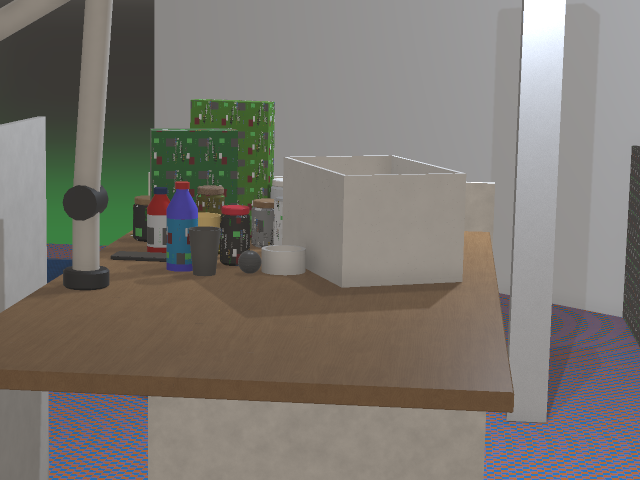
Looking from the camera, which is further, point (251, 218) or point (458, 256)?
point (251, 218)

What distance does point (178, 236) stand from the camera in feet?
9.347

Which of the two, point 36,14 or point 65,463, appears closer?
point 36,14

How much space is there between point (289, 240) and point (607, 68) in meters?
3.398

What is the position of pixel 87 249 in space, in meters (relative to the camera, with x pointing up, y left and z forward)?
(-0.018, 0.442, 2.647)

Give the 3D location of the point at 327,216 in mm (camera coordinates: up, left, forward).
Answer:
(47, -15, 2787)

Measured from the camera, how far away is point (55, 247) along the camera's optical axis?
7684 mm

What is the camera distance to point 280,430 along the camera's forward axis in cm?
369.1

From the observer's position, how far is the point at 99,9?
2.573 meters

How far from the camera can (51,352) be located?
2.148 meters

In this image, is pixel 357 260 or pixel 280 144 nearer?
pixel 357 260

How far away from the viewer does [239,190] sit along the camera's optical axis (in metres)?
3.289

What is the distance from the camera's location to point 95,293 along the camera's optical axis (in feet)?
8.581

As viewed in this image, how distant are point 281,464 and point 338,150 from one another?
12.470 feet

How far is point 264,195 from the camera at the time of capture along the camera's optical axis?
3.276 meters

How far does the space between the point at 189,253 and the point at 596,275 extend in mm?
3670

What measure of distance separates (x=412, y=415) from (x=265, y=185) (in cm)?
79.1

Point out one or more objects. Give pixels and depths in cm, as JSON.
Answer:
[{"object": "phone", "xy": [139, 256], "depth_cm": 298.4}, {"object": "cup", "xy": [204, 249], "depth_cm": 280.0}]
